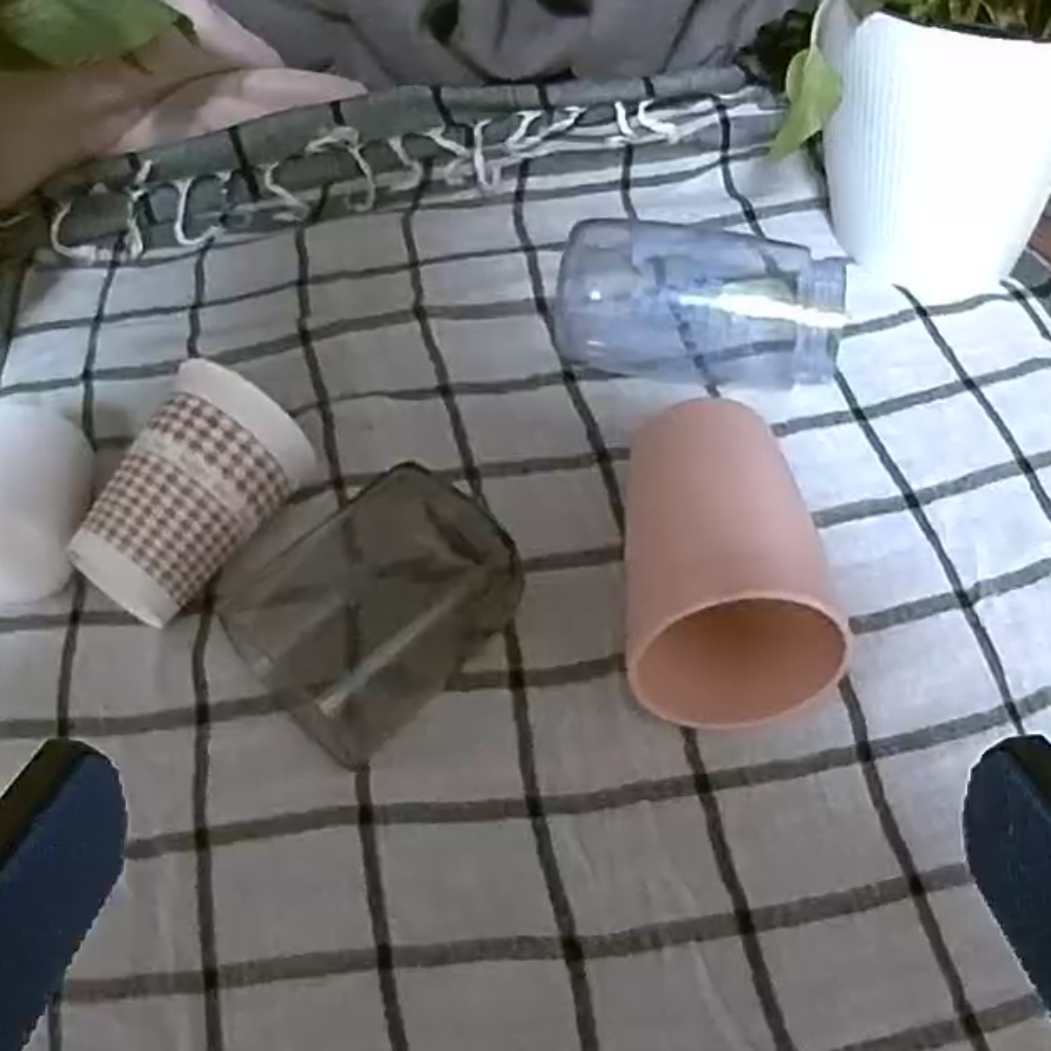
Input: Is a leftward sweep from the image centre the one that risks meeting the houndstooth paper cup seen at (215, 460)? Return JSON.
Output: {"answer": "yes"}
Input: Were the wrist camera rolled upside down about its lens axis, would the houndstooth paper cup seen at (215, 460) show up to the right or left of the plain white cup seen at (20, 460)? Return JSON.
Output: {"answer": "left"}
Input: Would moving the plain white cup seen at (20, 460) a bit to the left, as the camera sees it, bring it sideways closer to the tan cup seen at (738, 513)? Return JSON.
Output: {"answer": "no"}
